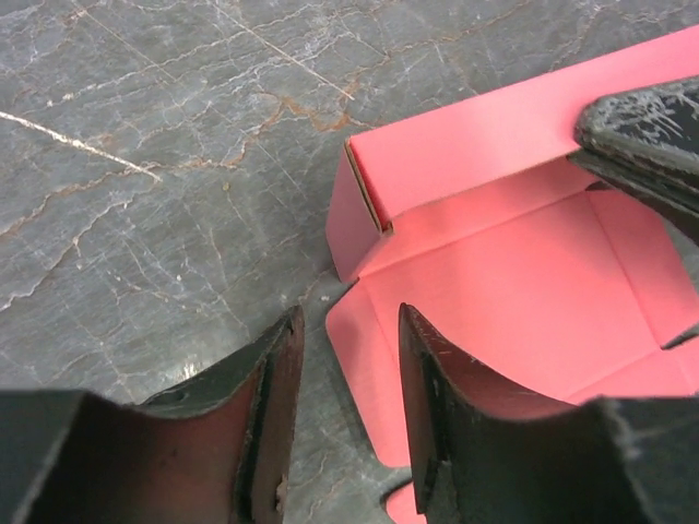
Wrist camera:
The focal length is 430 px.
- the paper box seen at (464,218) approach-axis distance ahead of gripper: 53 millimeters
- required lateral move for the paper box: right
